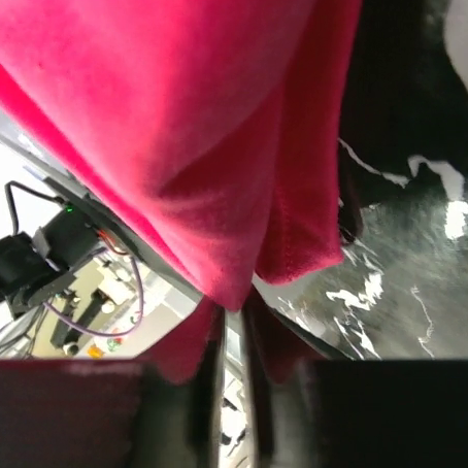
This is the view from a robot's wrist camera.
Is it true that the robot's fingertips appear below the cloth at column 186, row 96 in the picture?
Yes.
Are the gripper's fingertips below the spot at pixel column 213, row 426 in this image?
No.
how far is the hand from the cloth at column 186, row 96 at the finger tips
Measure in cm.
~9.4 centimeters.
